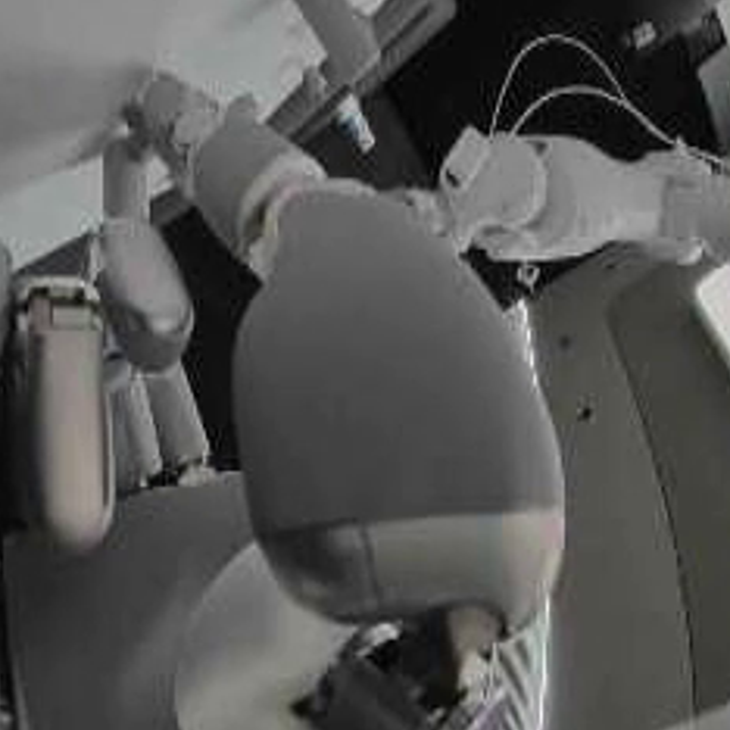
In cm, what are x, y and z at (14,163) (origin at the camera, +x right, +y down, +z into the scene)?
(-8.1, -3.6, 7.0)

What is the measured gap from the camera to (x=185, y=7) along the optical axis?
0.080 metres

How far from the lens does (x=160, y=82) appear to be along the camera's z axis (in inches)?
3.69

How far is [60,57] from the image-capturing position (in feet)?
0.186

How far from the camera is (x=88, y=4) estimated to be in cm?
5.2

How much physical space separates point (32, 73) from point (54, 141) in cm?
3.0

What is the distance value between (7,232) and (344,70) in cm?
12.9

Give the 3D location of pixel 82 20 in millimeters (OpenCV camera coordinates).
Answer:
(-50, -51, 54)

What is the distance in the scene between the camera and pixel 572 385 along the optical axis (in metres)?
2.755

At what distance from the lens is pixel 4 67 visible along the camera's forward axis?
0.045 meters

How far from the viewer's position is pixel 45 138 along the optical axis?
0.241 ft

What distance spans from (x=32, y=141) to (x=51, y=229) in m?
0.087

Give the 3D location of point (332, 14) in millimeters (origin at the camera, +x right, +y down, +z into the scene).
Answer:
(-5, -87, 114)

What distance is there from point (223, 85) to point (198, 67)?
36 millimetres

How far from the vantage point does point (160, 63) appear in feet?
0.305

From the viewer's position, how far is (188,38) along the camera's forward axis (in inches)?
3.71
